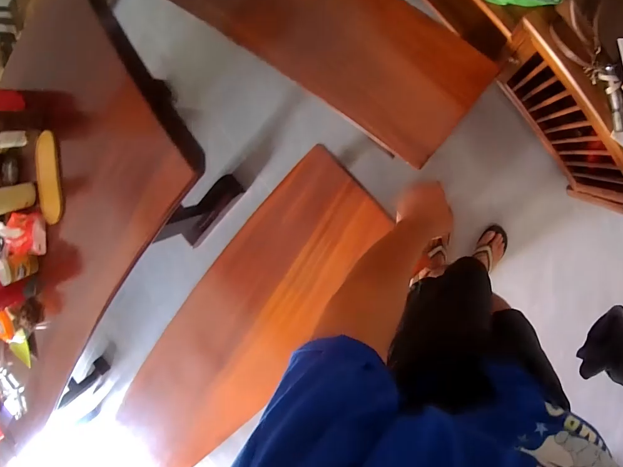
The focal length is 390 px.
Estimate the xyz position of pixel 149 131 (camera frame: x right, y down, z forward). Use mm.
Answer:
(-315, -187, 665)

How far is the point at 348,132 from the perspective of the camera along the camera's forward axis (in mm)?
1338

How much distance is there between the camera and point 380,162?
1320 mm

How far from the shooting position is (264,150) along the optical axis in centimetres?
138.3

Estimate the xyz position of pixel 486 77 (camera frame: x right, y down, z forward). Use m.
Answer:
(0.356, -0.346, 0.721)

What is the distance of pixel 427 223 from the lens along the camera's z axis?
548 millimetres

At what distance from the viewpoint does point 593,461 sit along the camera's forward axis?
9.64 inches

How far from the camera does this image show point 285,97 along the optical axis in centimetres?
132.6

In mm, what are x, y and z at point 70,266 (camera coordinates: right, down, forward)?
(-689, 78, 921)

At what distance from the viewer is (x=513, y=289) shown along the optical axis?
3.965 ft

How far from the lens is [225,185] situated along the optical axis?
4.724 feet

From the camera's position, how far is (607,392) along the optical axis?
113.5 centimetres
